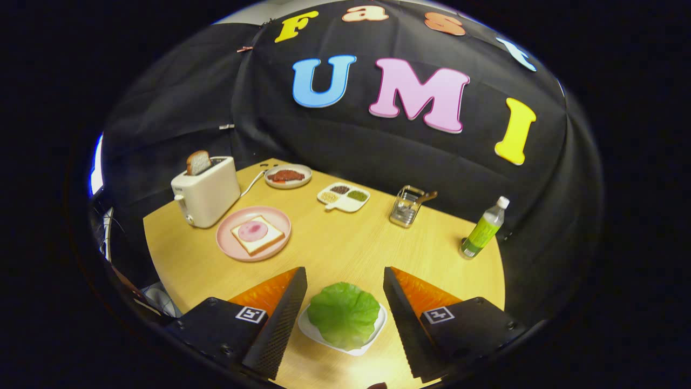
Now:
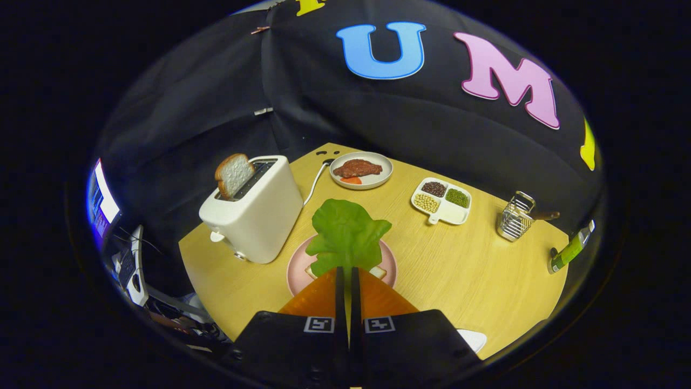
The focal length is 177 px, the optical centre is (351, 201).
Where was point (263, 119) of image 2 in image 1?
[225, 133]
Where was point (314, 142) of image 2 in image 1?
[261, 157]
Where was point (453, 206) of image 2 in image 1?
[351, 200]
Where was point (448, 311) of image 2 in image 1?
[332, 271]
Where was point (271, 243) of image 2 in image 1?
[212, 212]
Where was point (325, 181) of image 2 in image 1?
[260, 183]
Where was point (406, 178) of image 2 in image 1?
[321, 183]
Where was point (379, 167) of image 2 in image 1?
[302, 175]
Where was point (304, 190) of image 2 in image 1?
[243, 188]
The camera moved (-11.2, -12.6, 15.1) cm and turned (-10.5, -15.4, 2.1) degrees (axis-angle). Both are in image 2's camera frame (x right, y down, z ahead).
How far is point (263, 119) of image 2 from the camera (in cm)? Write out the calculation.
Same point in image 1: (225, 133)
Lens distortion: too large to triangulate
Depth by eye ≈ 75.9 cm
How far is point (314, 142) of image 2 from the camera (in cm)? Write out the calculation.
Same point in image 1: (261, 157)
Lens distortion: too large to triangulate
Depth by eye ≈ 87.8 cm
